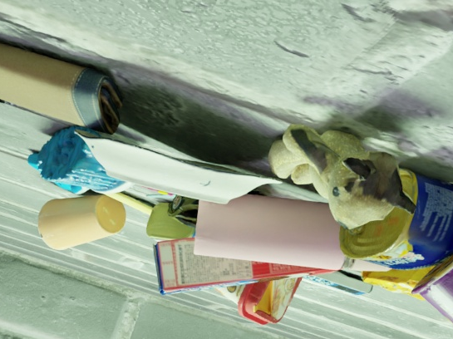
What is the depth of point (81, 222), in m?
1.077
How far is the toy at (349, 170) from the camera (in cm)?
57.2
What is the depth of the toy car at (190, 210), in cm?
84.7
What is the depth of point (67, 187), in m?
1.030
